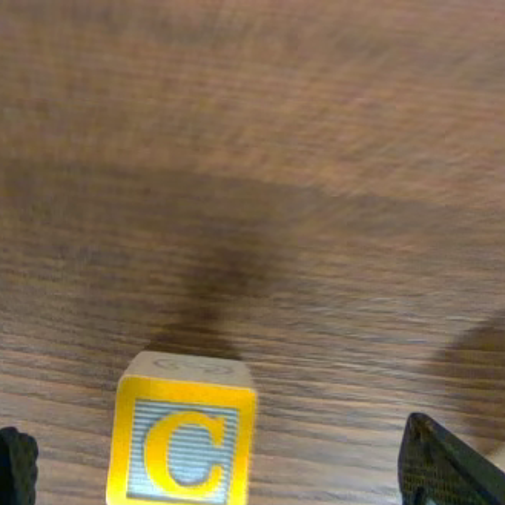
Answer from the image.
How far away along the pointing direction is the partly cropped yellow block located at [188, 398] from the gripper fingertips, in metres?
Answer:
0.013
